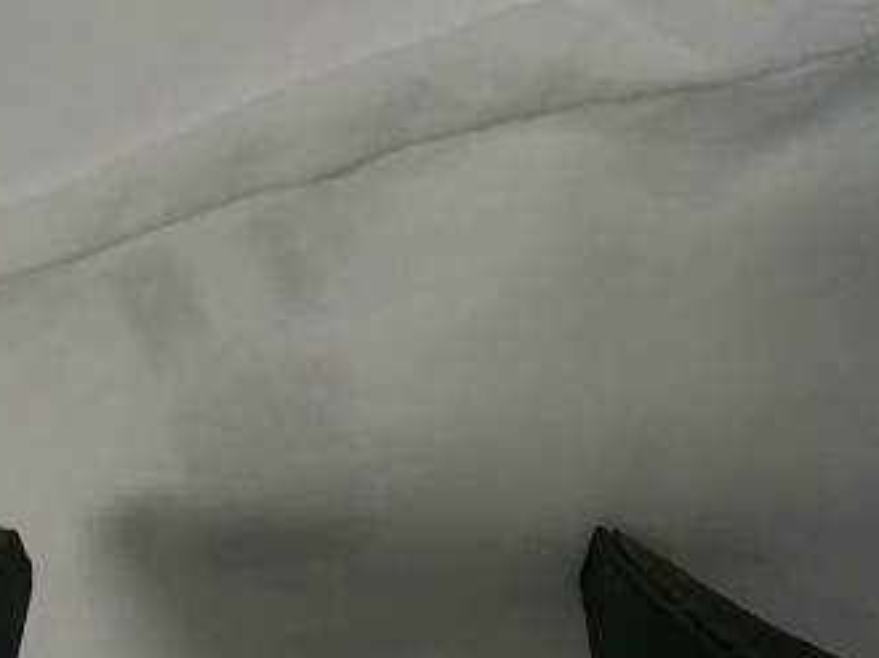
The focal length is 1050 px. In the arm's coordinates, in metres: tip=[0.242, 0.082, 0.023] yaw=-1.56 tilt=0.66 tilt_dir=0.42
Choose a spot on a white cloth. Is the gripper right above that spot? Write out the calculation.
White cloth: at (736, 251)
Where the gripper would land: (333, 527)
Gap right in the image ≈ 0.054 m
Gap up in the image ≈ 0.044 m
Image right, in the arm's axes = (cos(yaw), sin(yaw)) = (cos(-1.56), sin(-1.56)) = (0.011, -1.000)
Image up, in the arm's axes = (-sin(yaw), cos(yaw)) = (1.000, 0.011)
Move = gap right × image right + gap up × image up = 0.054 × (0.011, -1.000) + 0.044 × (1.000, 0.011) = (0.045, -0.054) m
Goal = tip + move = (0.242, 0.082) + (0.045, -0.054) = (0.287, 0.028) m
Length of the move = √(0.045² + (-0.054)²) = 0.070 m
Lined up (within 0.02 m)? 0.070 ≥ 0.02, so no
